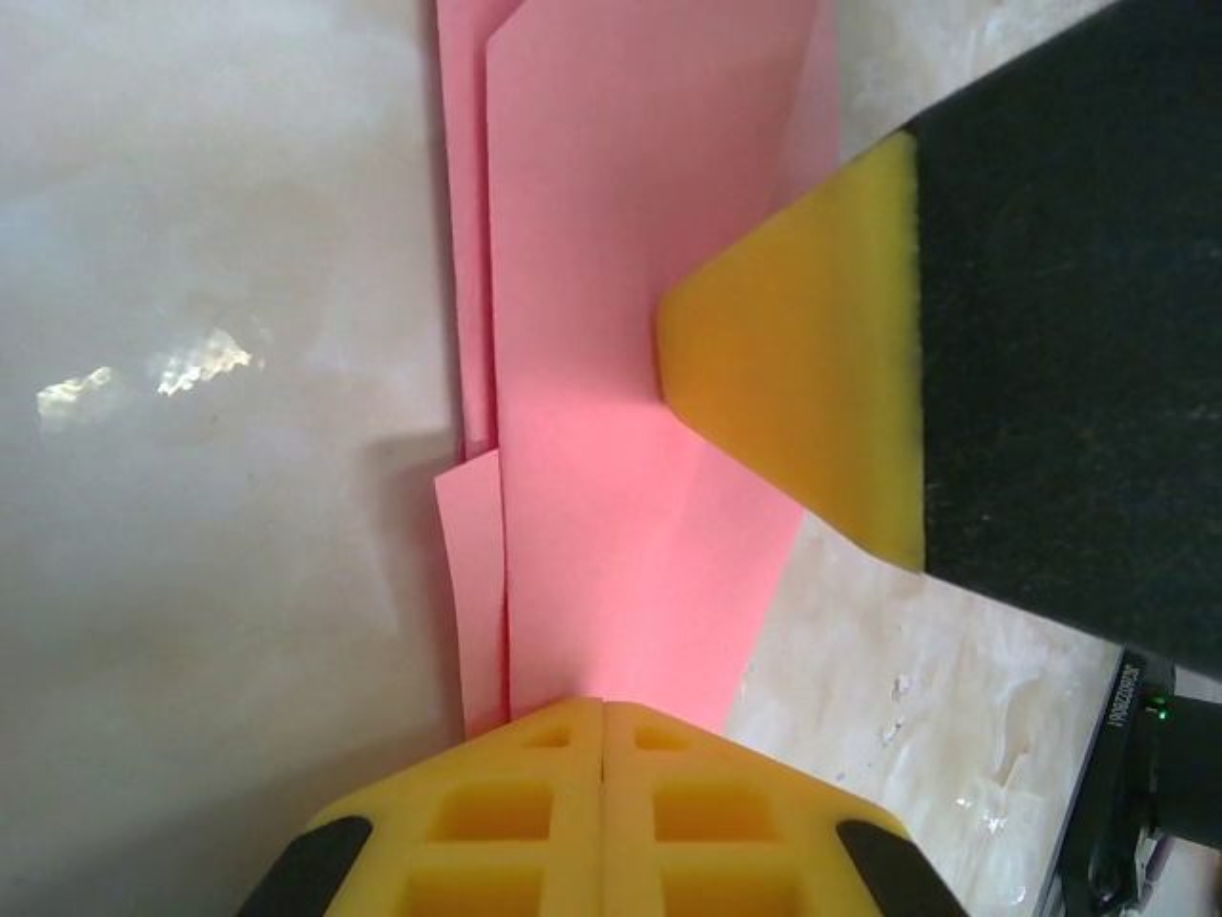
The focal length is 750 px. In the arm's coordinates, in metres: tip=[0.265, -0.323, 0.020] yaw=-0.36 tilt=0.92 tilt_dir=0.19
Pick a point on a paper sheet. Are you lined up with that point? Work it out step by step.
Paper sheet: pixel (611, 383)
Where the gripper would land if it went straight down: (565, 725)
Offset right in the image ~ 0.006 m
Offset up in the image ~ 0.045 m
Image right, in the arm's axes = (cos(yaw), sin(yaw)) = (cos(-0.36), sin(-0.36)) = (0.936, -0.352)
Image up, in the arm's axes = (-sin(yaw), cos(yaw)) = (0.352, 0.936)
Move = offset right * image right + offset up * image up = 0.006 * (0.936, -0.352) + 0.045 * (0.352, 0.936) = (0.021, 0.040) m
New position = tip + move = (0.265, -0.323) + (0.021, 0.040) = (0.286, -0.283) m
Length of the move = sqrt(0.021**2 + 0.040**2) = 0.045 m
Lined up (within 0.02 m)? 0.045 >= 0.02, so no
